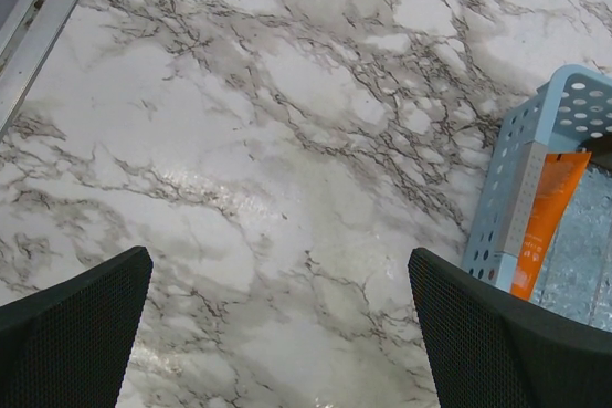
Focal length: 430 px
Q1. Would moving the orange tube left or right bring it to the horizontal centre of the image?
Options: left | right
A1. left

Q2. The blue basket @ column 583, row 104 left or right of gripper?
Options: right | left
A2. right

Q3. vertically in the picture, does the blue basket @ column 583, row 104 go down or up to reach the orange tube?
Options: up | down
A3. down

